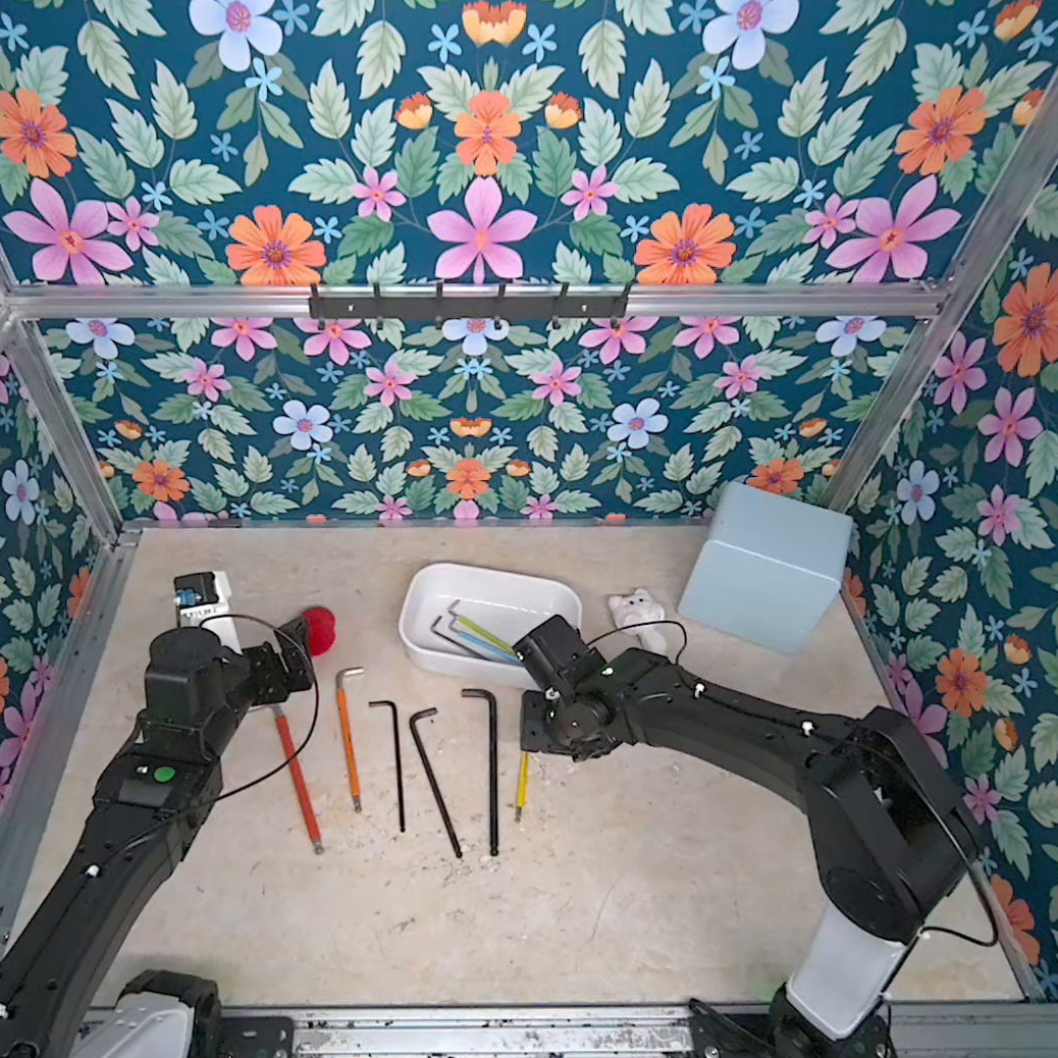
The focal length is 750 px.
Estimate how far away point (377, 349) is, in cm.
102.4
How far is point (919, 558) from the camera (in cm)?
103.9
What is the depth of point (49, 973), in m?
0.448
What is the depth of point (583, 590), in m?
1.140
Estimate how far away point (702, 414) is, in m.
1.112
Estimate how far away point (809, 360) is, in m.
1.037
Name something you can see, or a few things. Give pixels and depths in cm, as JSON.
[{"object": "medium black hex key", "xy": [432, 775], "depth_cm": 95.2}, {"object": "small silver hex key", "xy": [433, 627], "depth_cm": 109.6}, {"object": "thin black hex key", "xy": [371, 702], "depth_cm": 101.7}, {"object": "large black hex key", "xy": [495, 815], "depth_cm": 91.2}, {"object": "red plush apple", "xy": [318, 620], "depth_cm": 109.6}, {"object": "black hook rail", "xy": [563, 307], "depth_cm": 93.8}]
